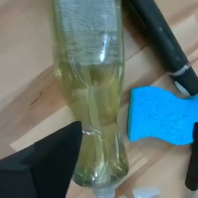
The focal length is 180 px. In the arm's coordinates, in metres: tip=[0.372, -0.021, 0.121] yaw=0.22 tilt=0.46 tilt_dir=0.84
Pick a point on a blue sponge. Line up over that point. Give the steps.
Blue sponge: at (164, 115)
Spot straight below the gripper: (110, 115)
Offset right in the picture ~ 0.081 m
Offset up in the picture ~ -0.010 m
Picture right, in the arm's axes = (cos(yaw), sin(yaw)) = (cos(0.22), sin(0.22)) = (0.976, 0.218)
Picture up, in the arm's axes = (-sin(yaw), cos(yaw)) = (-0.218, 0.976)
Move = offset right * picture right + offset up * picture up = 0.081 * (0.976, 0.218) + (-0.010) * (-0.218, 0.976) = (0.081, 0.008) m
Target = tip + move = (0.372, -0.021) + (0.081, 0.008) = (0.453, -0.013) m
Distance to move = sqrt(0.081**2 + 0.008**2) = 0.081 m
Lined up to begin with (within 0.02 m)? 0.081 >= 0.02, so no
